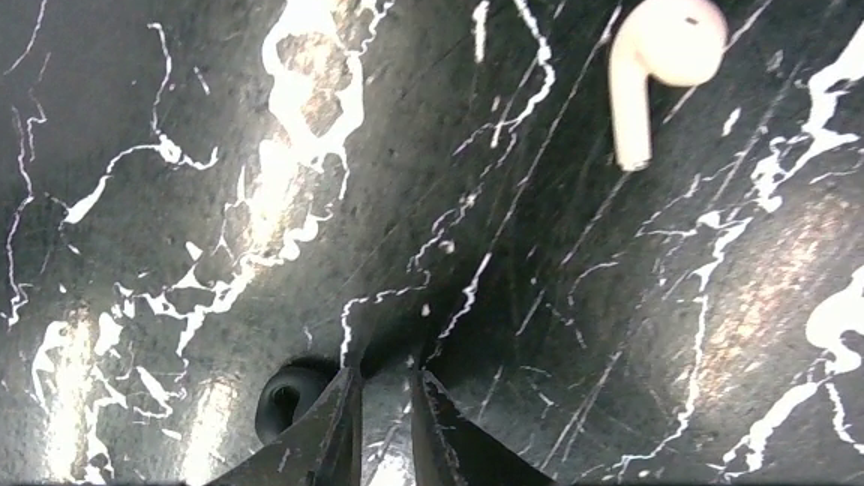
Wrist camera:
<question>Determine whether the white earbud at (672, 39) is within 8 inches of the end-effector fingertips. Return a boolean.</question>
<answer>True</answer>
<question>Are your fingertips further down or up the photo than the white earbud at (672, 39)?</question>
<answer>Down</answer>
